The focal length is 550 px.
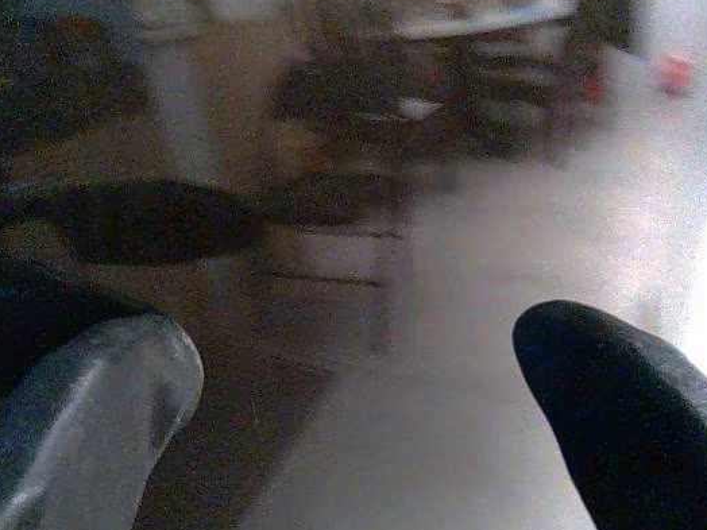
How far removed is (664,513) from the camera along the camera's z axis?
6.5cm

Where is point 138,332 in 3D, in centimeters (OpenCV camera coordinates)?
(-3.4, 1.1, 8.4)

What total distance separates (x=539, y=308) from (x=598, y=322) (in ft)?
0.07

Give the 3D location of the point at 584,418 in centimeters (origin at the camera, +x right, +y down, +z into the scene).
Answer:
(3.4, 2.3, 8.1)

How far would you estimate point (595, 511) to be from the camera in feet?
0.27

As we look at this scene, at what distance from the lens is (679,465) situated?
64mm

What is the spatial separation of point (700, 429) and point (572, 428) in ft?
0.07

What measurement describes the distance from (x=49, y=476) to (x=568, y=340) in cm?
7.7

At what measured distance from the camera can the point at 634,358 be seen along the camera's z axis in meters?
0.07

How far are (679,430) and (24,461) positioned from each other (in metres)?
0.08

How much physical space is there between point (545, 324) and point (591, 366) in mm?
23

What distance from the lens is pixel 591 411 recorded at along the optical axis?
0.258ft

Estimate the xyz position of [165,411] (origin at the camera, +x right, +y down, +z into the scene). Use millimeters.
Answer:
(-30, 24, 86)

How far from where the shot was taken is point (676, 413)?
0.07 metres

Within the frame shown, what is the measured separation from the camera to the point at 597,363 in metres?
0.08

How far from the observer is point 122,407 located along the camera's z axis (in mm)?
74

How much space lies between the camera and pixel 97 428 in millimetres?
68
